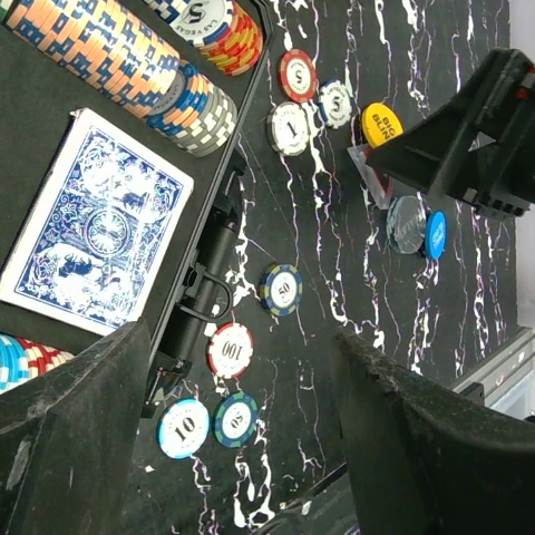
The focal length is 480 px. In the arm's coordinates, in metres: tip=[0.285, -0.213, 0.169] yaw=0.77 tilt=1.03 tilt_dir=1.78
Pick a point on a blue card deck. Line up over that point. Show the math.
Blue card deck: at (83, 264)
Going straight down, the gripper lands at: (102, 300)
Gap right in the picture ≈ -0.009 m
Gap up in the picture ≈ 0.017 m
Picture right, in the arm's axes = (cos(yaw), sin(yaw)) = (cos(0.77), sin(0.77)) = (0.718, 0.696)
Picture up, in the arm's axes = (-sin(yaw), cos(yaw)) = (-0.696, 0.718)
Move = gap right × picture right + gap up × picture up = -0.009 × (0.718, 0.696) + 0.017 × (-0.696, 0.718) = (-0.018, 0.006) m
Goal = tip + move = (0.285, -0.213) + (-0.018, 0.006) = (0.267, -0.207) m
Distance to move = √((-0.018)² + 0.006²) = 0.019 m
Lined up before moving (within 0.02 m)? 0.019 < 0.02, so yes
